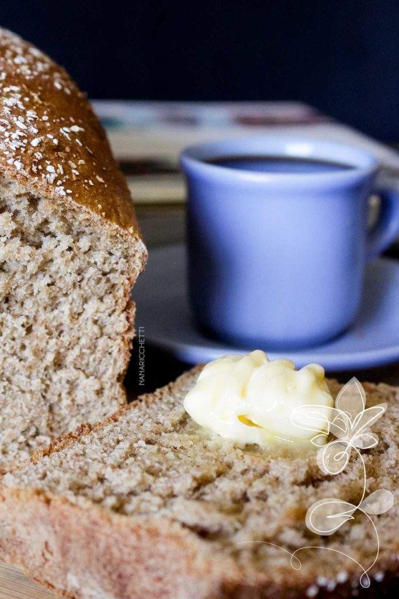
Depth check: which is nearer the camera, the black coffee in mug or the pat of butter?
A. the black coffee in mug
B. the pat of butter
B
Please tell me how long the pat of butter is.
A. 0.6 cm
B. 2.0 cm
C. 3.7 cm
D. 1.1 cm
C
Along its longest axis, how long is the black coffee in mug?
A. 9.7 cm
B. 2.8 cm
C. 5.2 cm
C
